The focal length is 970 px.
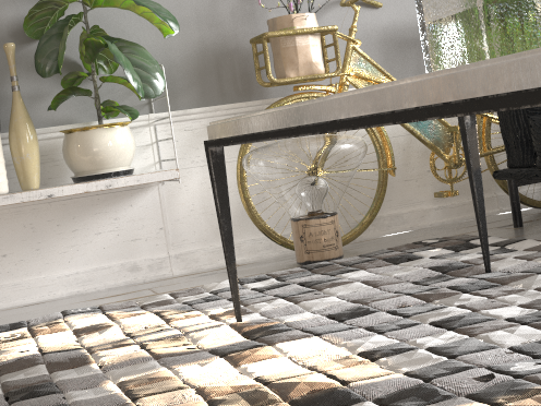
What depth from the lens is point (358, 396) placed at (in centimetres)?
157

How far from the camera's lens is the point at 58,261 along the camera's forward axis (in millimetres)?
3462

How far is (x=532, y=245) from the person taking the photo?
2869 mm

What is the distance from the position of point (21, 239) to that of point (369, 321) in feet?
5.50

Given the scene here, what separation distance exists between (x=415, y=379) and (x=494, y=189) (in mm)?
2525

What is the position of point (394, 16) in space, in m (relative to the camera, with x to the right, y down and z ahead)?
(0.50, -0.75, 3.85)

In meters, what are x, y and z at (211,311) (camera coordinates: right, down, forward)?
(-0.15, 0.28, 2.56)

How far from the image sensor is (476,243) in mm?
3083

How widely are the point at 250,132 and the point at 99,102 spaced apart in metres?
1.42

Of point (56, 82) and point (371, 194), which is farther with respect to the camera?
point (371, 194)

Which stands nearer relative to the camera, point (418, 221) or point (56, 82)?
point (56, 82)

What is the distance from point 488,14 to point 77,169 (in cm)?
195

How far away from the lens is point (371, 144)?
3.83 m

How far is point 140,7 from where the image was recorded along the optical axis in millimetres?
3239

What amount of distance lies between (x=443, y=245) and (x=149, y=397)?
1599 mm

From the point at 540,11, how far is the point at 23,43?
2.24 meters

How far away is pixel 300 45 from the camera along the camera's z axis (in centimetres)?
345

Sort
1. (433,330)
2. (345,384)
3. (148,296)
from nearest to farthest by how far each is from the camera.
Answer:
(345,384) → (433,330) → (148,296)

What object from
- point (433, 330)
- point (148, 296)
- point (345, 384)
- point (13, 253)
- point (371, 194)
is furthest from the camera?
point (371, 194)

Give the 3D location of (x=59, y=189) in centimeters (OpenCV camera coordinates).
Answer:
(-68, -5, 316)

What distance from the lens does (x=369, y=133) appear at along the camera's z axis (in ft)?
11.9

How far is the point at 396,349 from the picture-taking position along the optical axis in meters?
1.84

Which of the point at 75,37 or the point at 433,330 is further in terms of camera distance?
the point at 75,37
